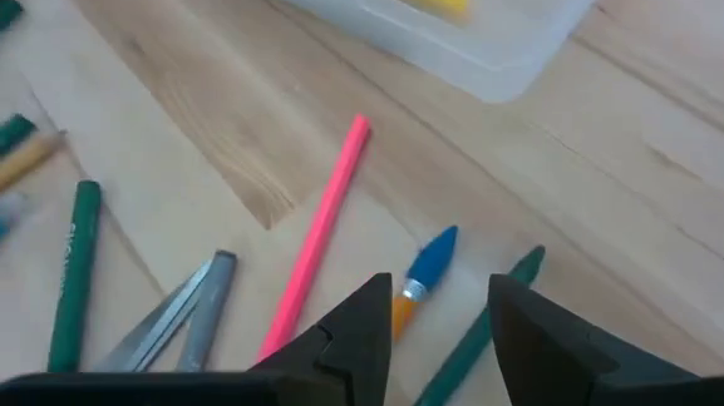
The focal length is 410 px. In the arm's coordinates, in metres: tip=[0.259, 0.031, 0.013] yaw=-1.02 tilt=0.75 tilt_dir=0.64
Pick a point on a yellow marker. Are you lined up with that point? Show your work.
Yellow marker: pixel (40, 145)
Spot straight below the gripper: (441, 311)
Error right in the picture ~ -0.183 m
Error up in the picture ~ 0.079 m
Picture right, in the arm's axes = (cos(yaw), sin(yaw)) = (cos(-1.02), sin(-1.02)) = (0.523, -0.852)
Picture up, in the arm's axes = (-sin(yaw), cos(yaw)) = (0.852, 0.523)
Move = error right * picture right + error up * picture up = -0.183 * (0.523, -0.852) + 0.079 * (0.852, 0.523) = (-0.028, 0.197) m
Goal = tip + move = (0.259, 0.031) + (-0.028, 0.197) = (0.231, 0.228) m
Length of the move = sqrt((-0.028)**2 + 0.197**2) = 0.199 m
Lined up (within 0.02 m)? 0.199 >= 0.02, so no
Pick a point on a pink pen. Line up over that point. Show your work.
Pink pen: pixel (308, 261)
Spot straight below the gripper: (441, 311)
Error right in the picture ~ -0.048 m
Error up in the picture ~ 0.019 m
Picture right, in the arm's axes = (cos(yaw), sin(yaw)) = (cos(-1.02), sin(-1.02)) = (0.523, -0.852)
Picture up, in the arm's axes = (-sin(yaw), cos(yaw)) = (0.852, 0.523)
Move = error right * picture right + error up * picture up = -0.048 * (0.523, -0.852) + 0.019 * (0.852, 0.523) = (-0.009, 0.051) m
Goal = tip + move = (0.259, 0.031) + (-0.009, 0.051) = (0.250, 0.082) m
Length of the move = sqrt((-0.009)**2 + 0.051**2) = 0.052 m
Already lined up (within 0.02 m)? 0.052 >= 0.02, so no
